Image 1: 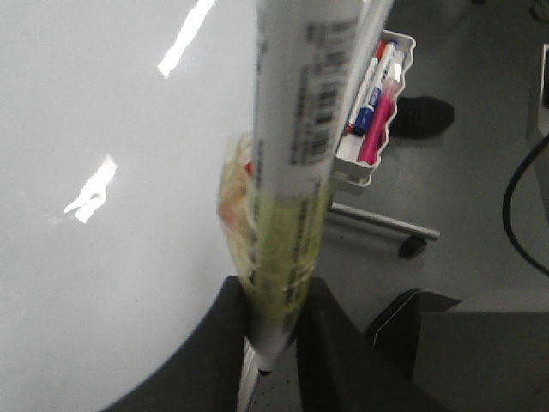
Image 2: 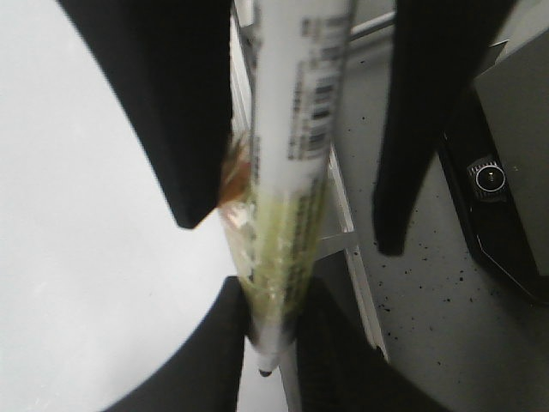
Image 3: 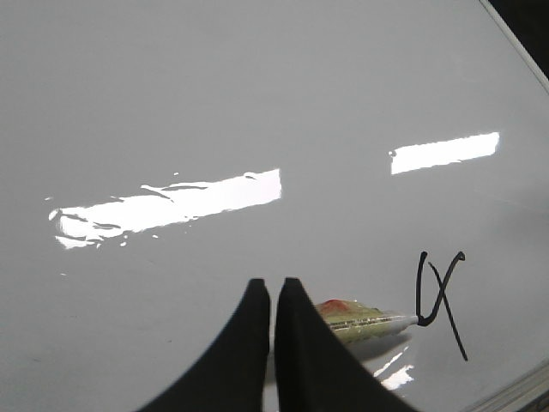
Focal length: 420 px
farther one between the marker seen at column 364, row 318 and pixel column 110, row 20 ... pixel column 110, row 20
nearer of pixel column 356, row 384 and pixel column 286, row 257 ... pixel column 356, row 384
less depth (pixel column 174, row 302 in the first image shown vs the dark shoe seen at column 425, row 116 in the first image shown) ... pixel column 174, row 302 in the first image shown
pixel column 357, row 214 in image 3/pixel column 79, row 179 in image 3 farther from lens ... pixel column 357, row 214 in image 3
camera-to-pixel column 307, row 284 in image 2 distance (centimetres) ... 10
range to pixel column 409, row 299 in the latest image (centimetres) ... 33
